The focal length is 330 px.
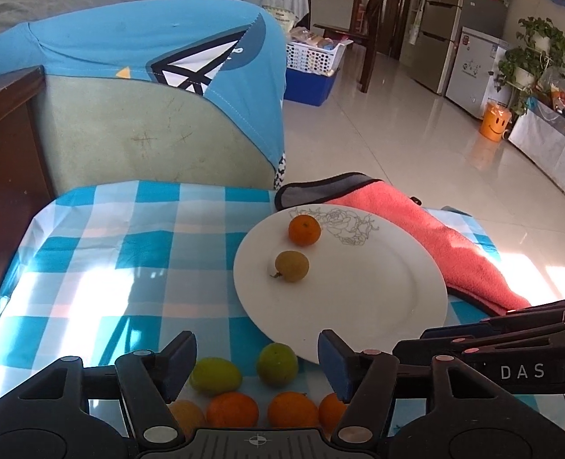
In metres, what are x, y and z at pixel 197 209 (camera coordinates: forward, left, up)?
(0.381, 0.099, 0.024)

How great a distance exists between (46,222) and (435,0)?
355.6 centimetres

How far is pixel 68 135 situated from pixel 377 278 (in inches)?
15.72

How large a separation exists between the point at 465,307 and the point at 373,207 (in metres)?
0.158

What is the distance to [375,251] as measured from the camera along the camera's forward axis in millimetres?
341

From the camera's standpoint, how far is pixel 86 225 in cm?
34.1

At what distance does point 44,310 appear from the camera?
0.240m

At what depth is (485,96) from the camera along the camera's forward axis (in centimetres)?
211.9

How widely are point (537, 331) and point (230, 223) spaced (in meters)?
0.317

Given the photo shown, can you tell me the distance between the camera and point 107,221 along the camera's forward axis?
35.0 cm

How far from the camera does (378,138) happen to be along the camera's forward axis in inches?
59.23

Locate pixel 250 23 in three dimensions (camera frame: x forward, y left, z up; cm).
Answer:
(30.8, 3.0, 22.2)

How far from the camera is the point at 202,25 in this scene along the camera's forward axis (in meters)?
0.298

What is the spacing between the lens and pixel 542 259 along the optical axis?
100.0 cm

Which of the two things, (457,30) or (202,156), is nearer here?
(202,156)

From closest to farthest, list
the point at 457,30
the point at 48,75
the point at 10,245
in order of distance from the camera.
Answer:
1. the point at 10,245
2. the point at 48,75
3. the point at 457,30

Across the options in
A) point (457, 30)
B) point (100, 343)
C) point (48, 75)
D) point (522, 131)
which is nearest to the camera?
point (100, 343)

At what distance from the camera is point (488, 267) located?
312mm

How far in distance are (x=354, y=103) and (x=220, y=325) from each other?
1.911m

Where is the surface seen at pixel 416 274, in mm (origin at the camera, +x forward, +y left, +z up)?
(312, -135, -43)

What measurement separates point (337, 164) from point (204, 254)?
0.976 meters

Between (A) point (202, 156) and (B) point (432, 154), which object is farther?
(B) point (432, 154)

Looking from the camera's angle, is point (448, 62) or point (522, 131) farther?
point (448, 62)
